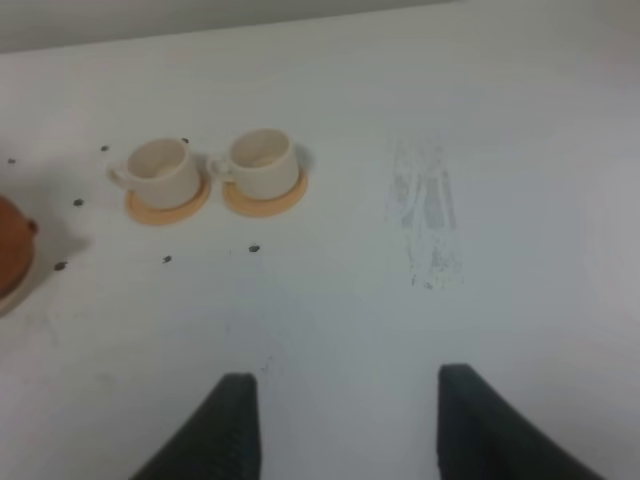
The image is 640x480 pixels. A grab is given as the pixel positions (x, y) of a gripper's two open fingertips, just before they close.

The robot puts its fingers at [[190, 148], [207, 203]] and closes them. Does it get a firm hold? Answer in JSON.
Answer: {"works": false, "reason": "slips"}

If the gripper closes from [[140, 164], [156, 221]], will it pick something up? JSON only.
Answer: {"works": true}

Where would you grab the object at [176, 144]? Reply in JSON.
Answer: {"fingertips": [[121, 207], [206, 161]]}

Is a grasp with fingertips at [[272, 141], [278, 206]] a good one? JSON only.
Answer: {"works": true}

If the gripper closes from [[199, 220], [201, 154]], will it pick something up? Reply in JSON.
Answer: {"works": false, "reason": "slips"}

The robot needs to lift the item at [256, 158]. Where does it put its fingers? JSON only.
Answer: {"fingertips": [[238, 199], [304, 160]]}

